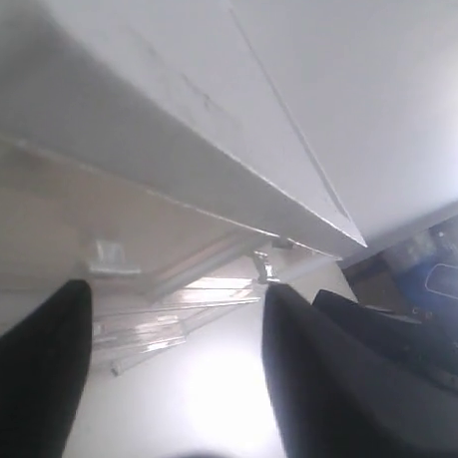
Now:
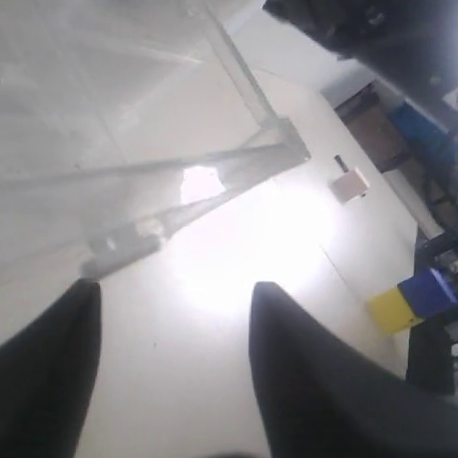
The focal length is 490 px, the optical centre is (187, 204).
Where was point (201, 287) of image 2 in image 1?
out of view
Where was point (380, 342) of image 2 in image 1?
out of view
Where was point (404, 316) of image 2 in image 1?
out of view
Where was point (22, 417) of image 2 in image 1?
on the gripper
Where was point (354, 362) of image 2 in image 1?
on the gripper
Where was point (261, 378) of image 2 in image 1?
on the gripper
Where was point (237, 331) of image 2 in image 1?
out of view
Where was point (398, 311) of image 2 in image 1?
out of view
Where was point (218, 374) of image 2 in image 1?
out of view
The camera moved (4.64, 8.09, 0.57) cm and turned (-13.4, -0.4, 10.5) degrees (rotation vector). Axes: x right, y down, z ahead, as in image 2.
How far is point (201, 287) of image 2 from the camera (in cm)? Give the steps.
Same point in image 1: out of view, so can't triangulate
Depth by eye ≈ 46.8 cm
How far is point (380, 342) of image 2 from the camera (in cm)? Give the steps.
Same point in image 1: out of view, so can't triangulate
Depth by eye ≈ 74.2 cm
